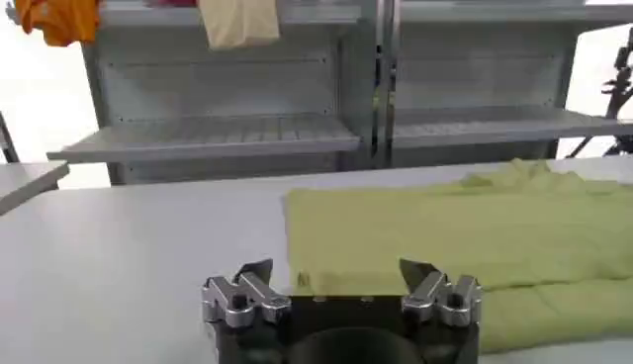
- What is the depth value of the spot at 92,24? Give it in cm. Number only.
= 81.4
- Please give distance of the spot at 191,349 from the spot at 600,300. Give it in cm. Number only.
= 31.9
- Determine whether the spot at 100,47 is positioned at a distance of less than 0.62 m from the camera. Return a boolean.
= False
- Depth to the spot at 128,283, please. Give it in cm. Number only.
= 29.2
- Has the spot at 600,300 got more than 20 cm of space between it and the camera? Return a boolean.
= True
